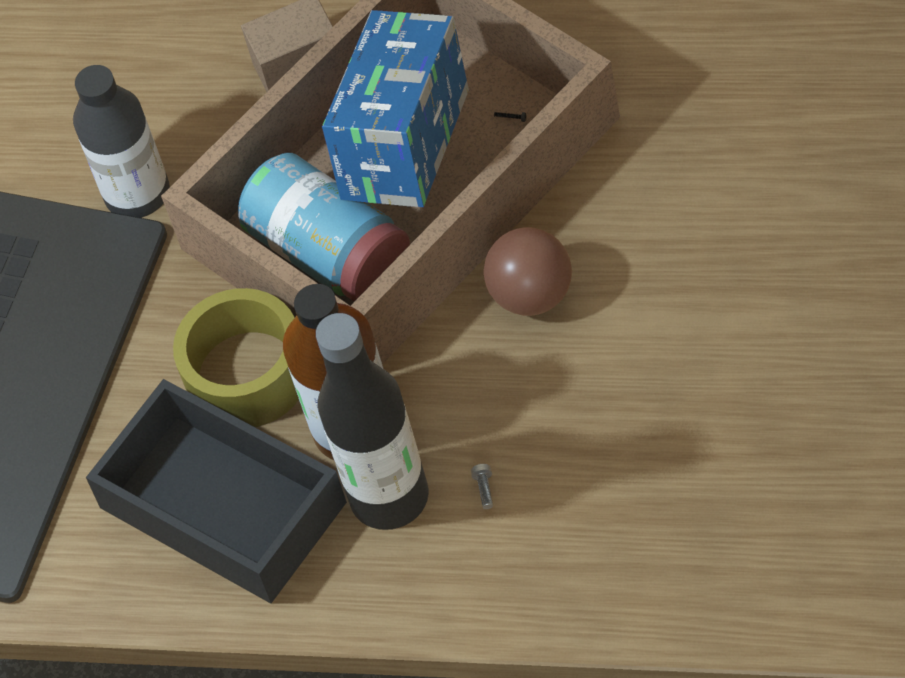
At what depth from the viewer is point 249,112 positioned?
2650mm

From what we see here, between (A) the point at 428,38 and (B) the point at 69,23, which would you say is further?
(B) the point at 69,23

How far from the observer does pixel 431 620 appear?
2.48 metres

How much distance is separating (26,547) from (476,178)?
0.44 metres

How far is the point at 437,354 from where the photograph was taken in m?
2.60

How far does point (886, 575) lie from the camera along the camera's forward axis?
244.8 cm

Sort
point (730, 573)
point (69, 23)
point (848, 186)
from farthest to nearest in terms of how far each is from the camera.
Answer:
point (69, 23) > point (848, 186) > point (730, 573)

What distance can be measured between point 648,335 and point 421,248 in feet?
0.60

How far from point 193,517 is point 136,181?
286 mm

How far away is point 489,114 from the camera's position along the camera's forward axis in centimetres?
270.6

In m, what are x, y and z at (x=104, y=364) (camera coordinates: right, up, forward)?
(-0.267, -0.019, 2.621)

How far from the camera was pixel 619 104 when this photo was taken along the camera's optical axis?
269.7cm

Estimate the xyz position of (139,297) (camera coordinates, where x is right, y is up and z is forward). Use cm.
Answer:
(-24.3, 3.3, 265.6)

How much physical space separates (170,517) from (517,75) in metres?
0.48

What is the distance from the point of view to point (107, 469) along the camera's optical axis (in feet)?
8.33

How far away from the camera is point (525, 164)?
2.61 metres
